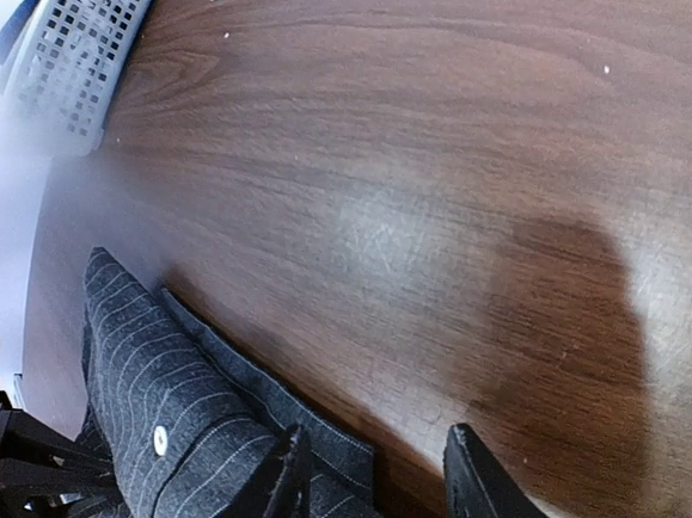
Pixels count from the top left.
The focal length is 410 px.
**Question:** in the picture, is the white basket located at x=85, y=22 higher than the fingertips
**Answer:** Yes.

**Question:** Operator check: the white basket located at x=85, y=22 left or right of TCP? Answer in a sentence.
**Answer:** The white basket located at x=85, y=22 lies to the gripper's left.

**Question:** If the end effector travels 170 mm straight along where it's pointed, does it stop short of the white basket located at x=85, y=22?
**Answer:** yes

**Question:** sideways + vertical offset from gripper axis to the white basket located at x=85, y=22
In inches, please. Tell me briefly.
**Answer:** Go 9.6 in to the left and 5.8 in up.

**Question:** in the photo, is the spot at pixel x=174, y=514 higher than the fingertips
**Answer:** No.

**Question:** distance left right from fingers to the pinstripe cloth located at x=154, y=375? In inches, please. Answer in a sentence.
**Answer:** Compared with the fingertips, the pinstripe cloth located at x=154, y=375 sits off to the side by 3.4 in to the left.

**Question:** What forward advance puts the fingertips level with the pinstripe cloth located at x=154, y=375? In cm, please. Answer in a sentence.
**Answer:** Only counting the approach direction, the pinstripe cloth located at x=154, y=375 is forward of the fingertip plane by 3.8 cm.

